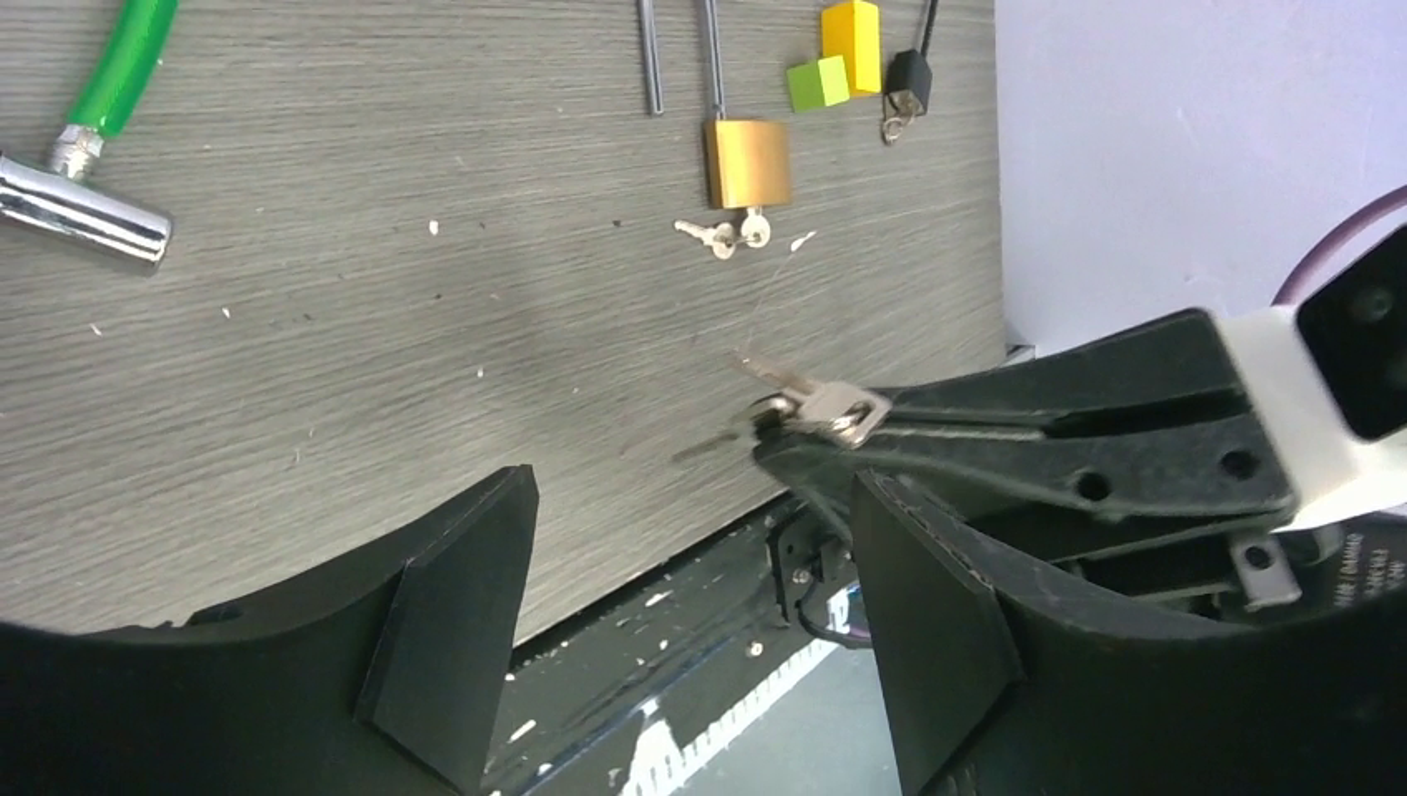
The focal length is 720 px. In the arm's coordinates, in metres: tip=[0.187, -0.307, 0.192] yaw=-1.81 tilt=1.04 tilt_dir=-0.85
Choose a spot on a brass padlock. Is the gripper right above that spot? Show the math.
Brass padlock: at (747, 160)
Where the gripper would land: (368, 418)
Error right in the image ≈ 0.193 m
Error up in the image ≈ 0.127 m
Image right, in the arm's axes = (cos(yaw), sin(yaw)) = (cos(-1.81), sin(-1.81)) = (-0.237, -0.972)
Image up, in the arm's axes = (-sin(yaw), cos(yaw)) = (0.972, -0.237)
Move = error right · image right + error up · image up = 0.193 · (-0.237, -0.972) + 0.127 · (0.972, -0.237) = (0.078, -0.218) m
New position = tip + move = (0.187, -0.307) + (0.078, -0.218) = (0.265, -0.525) m
Length of the move = √(0.078² + (-0.218)²) = 0.232 m
Lined up (within 0.02 m)? 0.232 ≥ 0.02, so no
